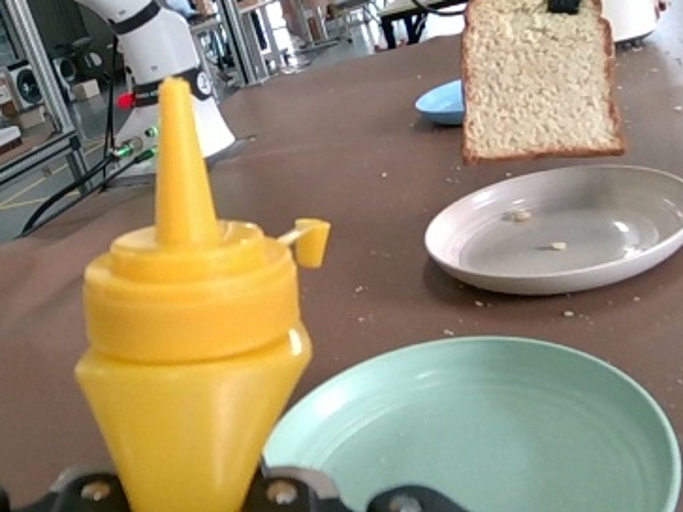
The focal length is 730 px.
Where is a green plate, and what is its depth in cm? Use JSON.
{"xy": [533, 433], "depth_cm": 36.6}
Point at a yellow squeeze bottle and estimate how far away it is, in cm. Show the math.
Position in the image: (194, 360)
Opposite edges: (87, 327), (290, 391)
Span in pixels = √((290 − 87)² + (391 − 327)²) = 213 px
True span ≈ 3.5 cm
Depth = focal length × true span / span in pixels = 730 × 3.5 / 213 = 12.0 cm
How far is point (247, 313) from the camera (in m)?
0.117
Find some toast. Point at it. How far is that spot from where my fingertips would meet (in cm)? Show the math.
Where the fingertips would meet: pixel (213, 439), depth ≈ 16.4 cm
Toast: pixel (539, 68), depth ≈ 50.6 cm
Forward = object depth − fingertip depth = 50.6 − 16.4 = 34.2 cm
Right of the fingertips ≈ 20.5 cm
Down from the fingertips ≈ -13.4 cm
Straight-line distance = √(forward² + right² + down²) = √(34.2² + 20.5² + (-13.4)²) = 42.1 cm
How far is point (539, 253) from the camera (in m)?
0.540
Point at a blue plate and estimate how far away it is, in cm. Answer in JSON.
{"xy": [441, 104], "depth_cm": 101.8}
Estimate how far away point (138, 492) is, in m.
0.115
